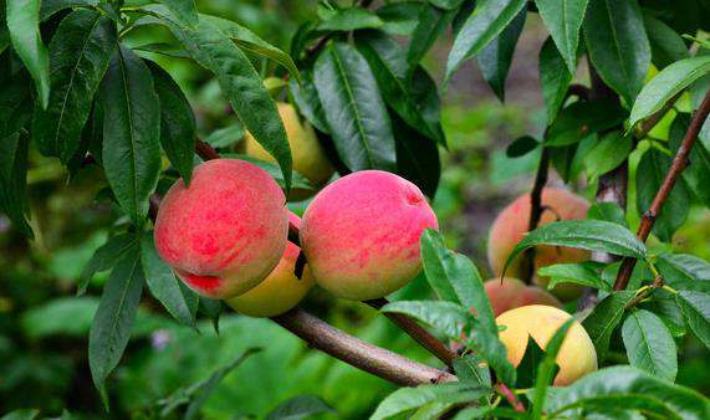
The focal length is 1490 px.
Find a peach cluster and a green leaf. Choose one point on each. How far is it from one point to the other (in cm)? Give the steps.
Peach cluster: pixel (258, 246), depth ≈ 74.8 cm
Green leaf: pixel (235, 83), depth ≈ 73.0 cm
Difference across the image ≈ 8.1 cm
Depth difference = 74.8 − 73.0 = 1.8 cm
Total distance = √(difference across the image² + depth difference²) = √(8.1² + 1.8²) = 8.3 cm
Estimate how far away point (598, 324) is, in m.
0.794
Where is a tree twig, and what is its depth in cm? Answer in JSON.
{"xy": [361, 351], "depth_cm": 82.0}
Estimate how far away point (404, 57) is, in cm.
99.7
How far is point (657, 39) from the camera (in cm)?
93.3
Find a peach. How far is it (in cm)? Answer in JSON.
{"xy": [223, 228], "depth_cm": 74.5}
